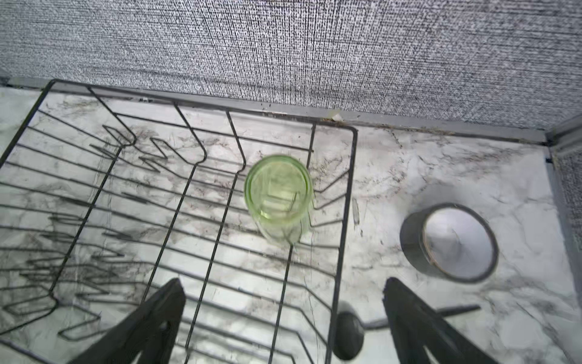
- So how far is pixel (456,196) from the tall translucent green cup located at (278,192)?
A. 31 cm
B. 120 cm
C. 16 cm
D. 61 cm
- A
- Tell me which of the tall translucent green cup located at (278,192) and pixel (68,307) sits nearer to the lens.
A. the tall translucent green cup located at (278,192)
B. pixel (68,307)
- A
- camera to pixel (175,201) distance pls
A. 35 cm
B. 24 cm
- A
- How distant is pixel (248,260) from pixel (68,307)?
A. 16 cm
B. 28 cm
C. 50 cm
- B
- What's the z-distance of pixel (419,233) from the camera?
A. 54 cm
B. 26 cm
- B
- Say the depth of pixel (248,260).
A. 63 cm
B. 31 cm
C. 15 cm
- B
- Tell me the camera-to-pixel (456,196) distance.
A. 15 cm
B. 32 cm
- B
